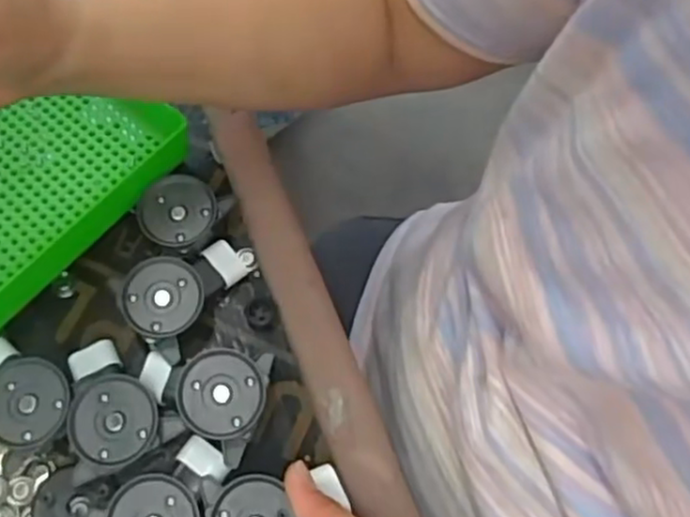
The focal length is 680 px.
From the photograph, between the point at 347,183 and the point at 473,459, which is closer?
the point at 473,459

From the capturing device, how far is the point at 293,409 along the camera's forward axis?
35.9 cm

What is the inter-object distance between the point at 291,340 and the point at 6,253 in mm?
163

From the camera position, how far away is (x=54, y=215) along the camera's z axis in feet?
1.18

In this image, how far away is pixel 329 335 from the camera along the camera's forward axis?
1.218 ft

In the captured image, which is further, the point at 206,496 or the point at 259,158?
the point at 259,158

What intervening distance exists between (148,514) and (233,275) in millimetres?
126

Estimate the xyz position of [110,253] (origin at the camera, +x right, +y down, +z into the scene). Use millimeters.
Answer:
(-135, -2, 375)

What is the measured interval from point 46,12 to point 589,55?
0.691 feet

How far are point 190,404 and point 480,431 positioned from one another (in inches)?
5.33

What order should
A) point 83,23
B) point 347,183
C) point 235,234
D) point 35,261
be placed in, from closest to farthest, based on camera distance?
point 83,23 → point 35,261 → point 235,234 → point 347,183

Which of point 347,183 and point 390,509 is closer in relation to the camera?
point 390,509

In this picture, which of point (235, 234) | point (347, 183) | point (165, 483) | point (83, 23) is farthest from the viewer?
point (347, 183)

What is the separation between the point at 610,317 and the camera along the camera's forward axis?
27.2 cm

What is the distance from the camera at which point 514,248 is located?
315 mm

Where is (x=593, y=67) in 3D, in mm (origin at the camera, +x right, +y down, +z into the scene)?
(94, -75, 277)

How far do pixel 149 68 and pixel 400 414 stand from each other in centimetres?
22.3

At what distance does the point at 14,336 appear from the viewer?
0.35 meters

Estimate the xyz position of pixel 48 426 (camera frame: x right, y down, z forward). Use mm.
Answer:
(-143, 82, 315)

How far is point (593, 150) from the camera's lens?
272 mm

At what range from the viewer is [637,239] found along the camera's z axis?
10.32 inches

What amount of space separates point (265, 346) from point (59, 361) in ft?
0.36

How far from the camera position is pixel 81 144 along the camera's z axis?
0.38 m
